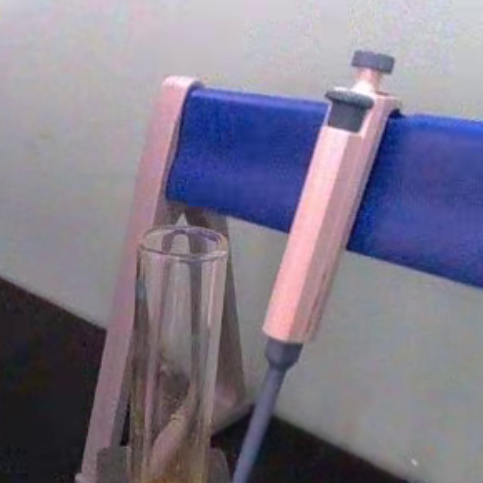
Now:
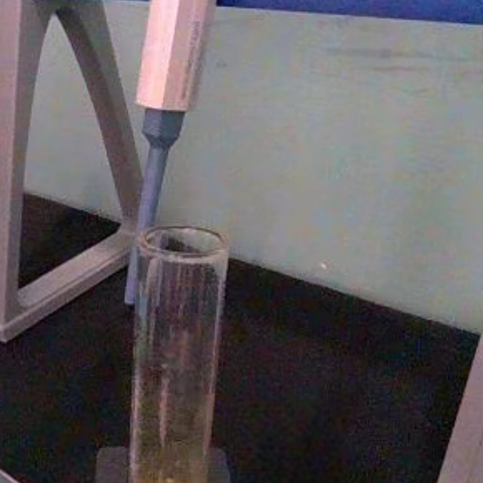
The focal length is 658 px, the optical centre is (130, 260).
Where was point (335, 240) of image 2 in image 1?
[427, 438]
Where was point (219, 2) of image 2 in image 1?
[347, 248]
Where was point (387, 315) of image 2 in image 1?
out of view
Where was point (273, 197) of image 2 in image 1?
[367, 386]
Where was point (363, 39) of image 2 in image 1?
hidden
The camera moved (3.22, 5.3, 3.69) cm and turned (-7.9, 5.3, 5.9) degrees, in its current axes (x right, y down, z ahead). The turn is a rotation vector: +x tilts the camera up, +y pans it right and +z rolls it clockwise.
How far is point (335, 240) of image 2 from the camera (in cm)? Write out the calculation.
Same point in image 1: (427, 438)
Lens distortion: small
With the camera's turn undone = (427, 438) rotated by (7.9, -5.3, -5.9) degrees = (362, 313)
Disparity in y = 313 - 240 = 73 px
Pixels from centre = 313 - 260 = 53 px
Depth = (focal length · move down - pixels from centre · move ahead) / disparity = (658 · 5.3 - 53 · 3.69) / 73 = (3487.4 - 195.57) / 73 = 3291.83 / 73 = 45.1 cm
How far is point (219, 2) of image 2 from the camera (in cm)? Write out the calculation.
Same point in image 1: (347, 248)
Lens distortion: small
With the camera's turn undone = (347, 248) rotated by (7.9, -5.3, -5.9) degrees = (277, 139)
Disparity in y = 139 - 2 = 137 px
Pixels from centre = 139 - 260 = -121 px
Depth = (focal length · move down - pixels from centre · move ahead) / disparity = (658 · 5.3 - (-121) · 3.69) / 137 = (3487.4 - (-446.49)) / 137 = 3933.89 / 137 = 28.7 cm
